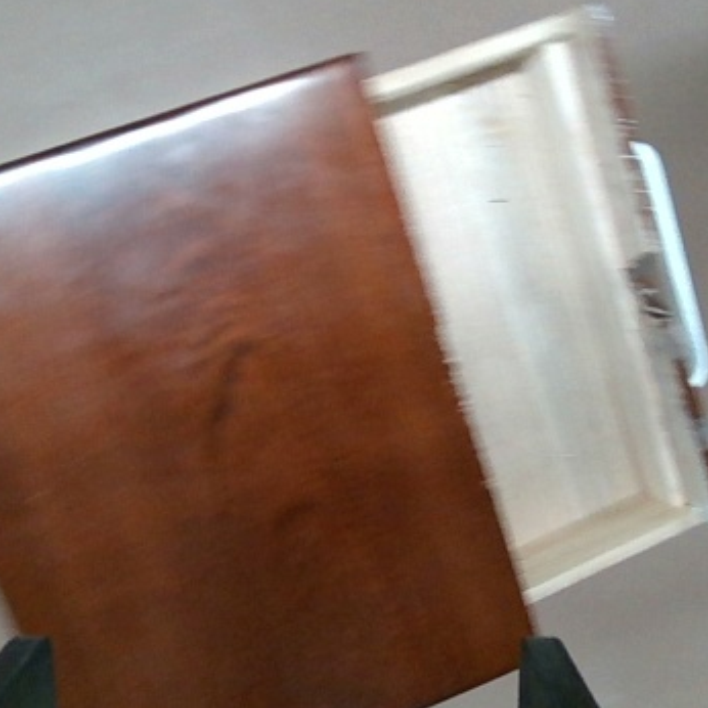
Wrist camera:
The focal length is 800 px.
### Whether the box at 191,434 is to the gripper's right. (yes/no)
no

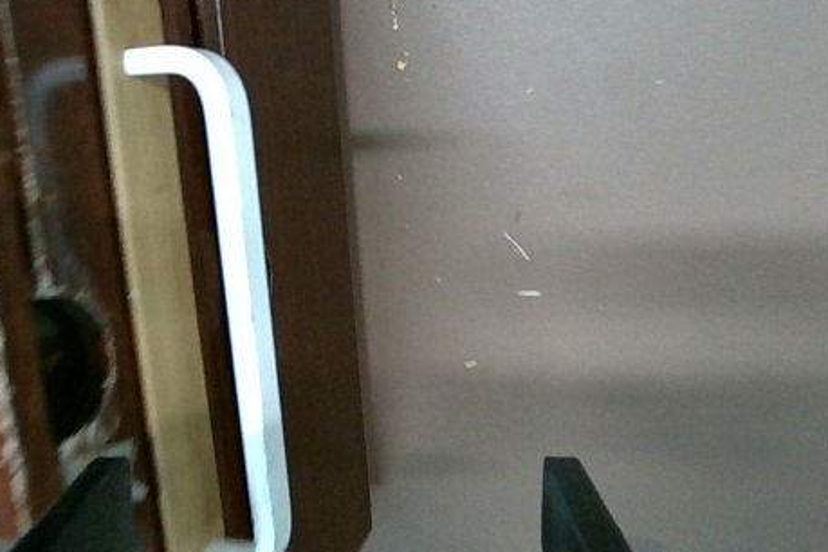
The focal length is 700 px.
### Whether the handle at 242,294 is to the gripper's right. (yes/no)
no

